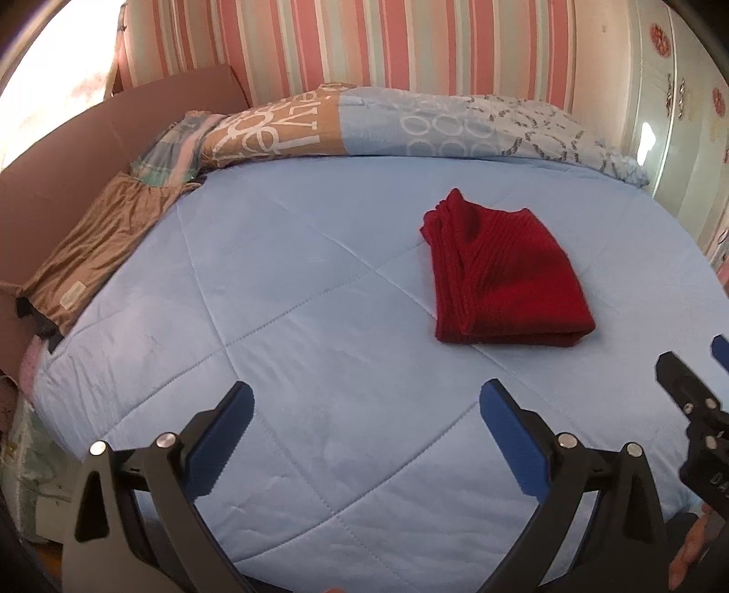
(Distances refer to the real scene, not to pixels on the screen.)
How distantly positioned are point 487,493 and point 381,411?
0.471ft

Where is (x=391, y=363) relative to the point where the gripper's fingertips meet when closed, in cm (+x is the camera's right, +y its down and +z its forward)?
(3.0, 3.8, 18.5)

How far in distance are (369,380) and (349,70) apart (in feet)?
5.874

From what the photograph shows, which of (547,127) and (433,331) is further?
(547,127)

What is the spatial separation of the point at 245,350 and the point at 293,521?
0.716 feet

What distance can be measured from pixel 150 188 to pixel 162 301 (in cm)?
68.1

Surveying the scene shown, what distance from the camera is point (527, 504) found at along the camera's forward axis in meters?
0.186

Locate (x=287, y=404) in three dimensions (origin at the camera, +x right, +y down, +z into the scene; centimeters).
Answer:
(-8.6, 11.5, 28.7)

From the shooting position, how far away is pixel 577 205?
554mm

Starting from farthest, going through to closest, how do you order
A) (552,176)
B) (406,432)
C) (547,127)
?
(547,127)
(552,176)
(406,432)

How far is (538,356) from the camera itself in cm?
29.6

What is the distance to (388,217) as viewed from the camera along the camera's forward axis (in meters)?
0.538

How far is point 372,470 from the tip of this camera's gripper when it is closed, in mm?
170

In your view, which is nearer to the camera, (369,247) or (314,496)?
(314,496)

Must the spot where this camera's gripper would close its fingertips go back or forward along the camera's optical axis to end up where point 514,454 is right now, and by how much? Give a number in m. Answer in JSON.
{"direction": "back", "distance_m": 0.051}

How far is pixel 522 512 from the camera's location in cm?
18.2

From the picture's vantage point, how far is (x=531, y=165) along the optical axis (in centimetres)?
72.0

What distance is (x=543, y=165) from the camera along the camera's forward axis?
710 mm

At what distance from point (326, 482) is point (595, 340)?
39.1 cm

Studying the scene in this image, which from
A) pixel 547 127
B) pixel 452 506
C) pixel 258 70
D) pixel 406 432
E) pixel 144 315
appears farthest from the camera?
pixel 258 70

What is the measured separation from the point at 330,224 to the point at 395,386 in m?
0.358

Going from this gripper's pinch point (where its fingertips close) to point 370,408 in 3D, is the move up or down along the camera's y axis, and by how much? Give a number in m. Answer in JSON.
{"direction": "down", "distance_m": 0.079}

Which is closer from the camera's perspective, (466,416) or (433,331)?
(466,416)

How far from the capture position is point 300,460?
0.810 ft

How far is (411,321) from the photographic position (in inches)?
13.98

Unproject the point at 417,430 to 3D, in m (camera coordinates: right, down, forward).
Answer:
(0.053, 0.132, 0.260)

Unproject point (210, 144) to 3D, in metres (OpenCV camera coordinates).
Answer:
(-0.600, -0.601, 0.846)
